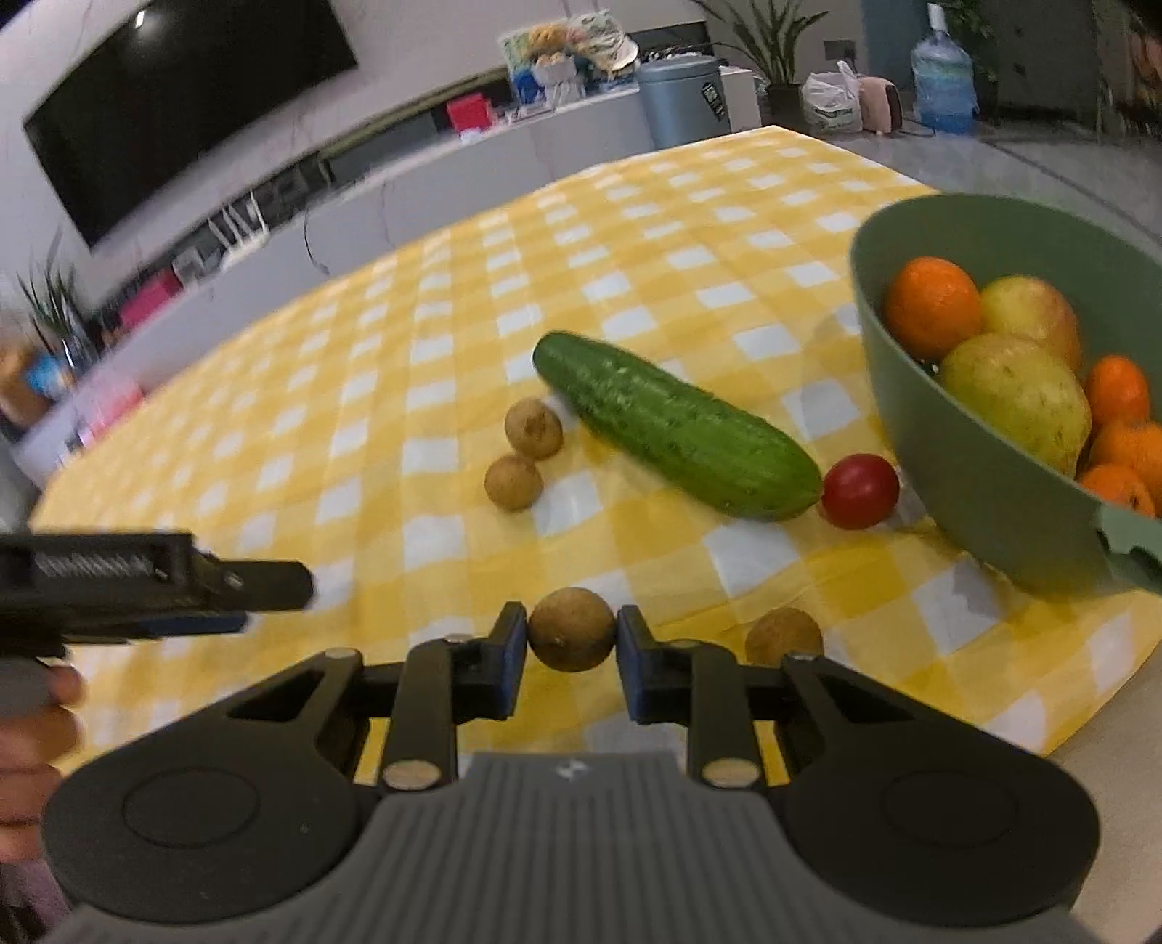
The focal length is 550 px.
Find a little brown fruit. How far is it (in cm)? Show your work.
Location: (572, 629)
Endpoints: (572, 587), (572, 673)
Span in pixels = 673 − 587 = 86 px
Physical span ≈ 2.1 cm
Depth = focal length × physical span ÷ span in pixels = 550 × 2.1 ÷ 86 = 13.4 cm
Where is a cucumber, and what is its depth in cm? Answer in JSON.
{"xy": [676, 429], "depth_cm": 19.5}
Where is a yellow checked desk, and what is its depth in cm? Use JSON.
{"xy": [451, 407], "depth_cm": 30.0}
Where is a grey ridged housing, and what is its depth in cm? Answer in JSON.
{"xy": [574, 836], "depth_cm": 4.8}
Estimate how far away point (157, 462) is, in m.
0.411
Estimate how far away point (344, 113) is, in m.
1.366
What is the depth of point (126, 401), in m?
1.480
